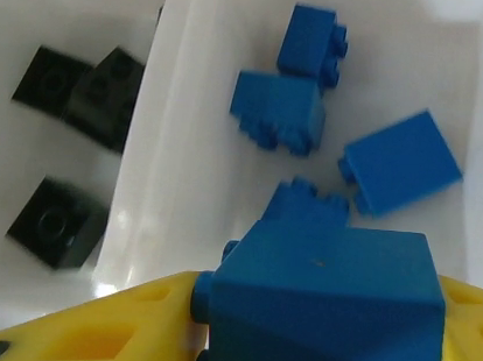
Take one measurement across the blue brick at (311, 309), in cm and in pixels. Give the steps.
True span ≈ 3.8 cm
Edge pixels: (207, 309), (445, 309)
Span in the image = 445 - 207 = 238 px
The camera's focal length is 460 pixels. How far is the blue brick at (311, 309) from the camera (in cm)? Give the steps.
Distance = focal length × true span / span in the image = 460 × 3.8 / 238 = 7.3 cm
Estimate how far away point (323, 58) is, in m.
0.201
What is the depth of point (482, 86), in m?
0.184
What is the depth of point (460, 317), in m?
0.071
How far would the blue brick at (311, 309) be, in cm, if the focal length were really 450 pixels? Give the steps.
Distance = focal length × true span / span in the image = 450 × 3.8 / 238 = 7.2 cm
